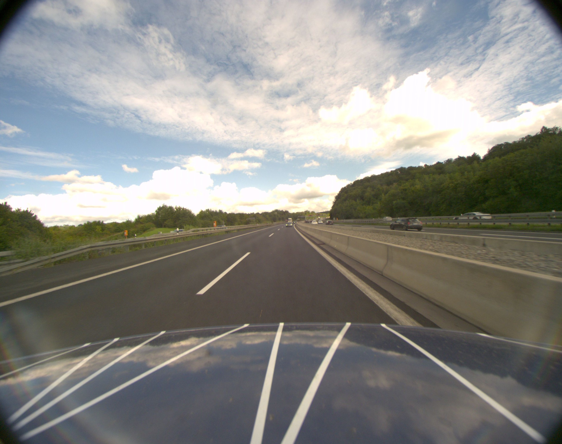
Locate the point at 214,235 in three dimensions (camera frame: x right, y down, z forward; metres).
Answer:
(-9.27, 1.51, 26.90)

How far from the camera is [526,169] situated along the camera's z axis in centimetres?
4073

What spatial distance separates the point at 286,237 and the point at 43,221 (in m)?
68.7

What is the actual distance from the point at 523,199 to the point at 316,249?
194ft

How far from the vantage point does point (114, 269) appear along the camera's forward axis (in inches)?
302

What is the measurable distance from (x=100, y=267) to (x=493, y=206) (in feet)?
223

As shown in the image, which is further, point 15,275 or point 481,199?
point 481,199

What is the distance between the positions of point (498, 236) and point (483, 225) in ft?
34.5

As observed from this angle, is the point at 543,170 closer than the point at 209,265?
No

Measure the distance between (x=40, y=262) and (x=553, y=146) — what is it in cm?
7473

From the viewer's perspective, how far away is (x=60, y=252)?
10523 millimetres

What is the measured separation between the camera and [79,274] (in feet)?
23.5

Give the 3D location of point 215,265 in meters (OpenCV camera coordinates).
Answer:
(-2.68, 1.65, 7.91)

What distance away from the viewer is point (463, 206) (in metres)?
53.1

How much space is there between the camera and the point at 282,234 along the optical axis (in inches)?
1038

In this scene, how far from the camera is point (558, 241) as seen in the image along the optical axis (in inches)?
398

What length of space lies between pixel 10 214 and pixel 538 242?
245 feet

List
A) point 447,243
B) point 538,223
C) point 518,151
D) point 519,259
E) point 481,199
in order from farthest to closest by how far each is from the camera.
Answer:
point 481,199 > point 518,151 > point 538,223 > point 447,243 > point 519,259

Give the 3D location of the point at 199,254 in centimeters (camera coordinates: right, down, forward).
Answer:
(-457, 166, 1095)

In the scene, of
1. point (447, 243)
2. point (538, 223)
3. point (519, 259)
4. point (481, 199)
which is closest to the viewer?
point (519, 259)

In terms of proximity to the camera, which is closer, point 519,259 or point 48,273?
point 519,259

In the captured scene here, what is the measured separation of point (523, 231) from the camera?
53.0 feet

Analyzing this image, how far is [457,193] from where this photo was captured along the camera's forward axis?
55.8m
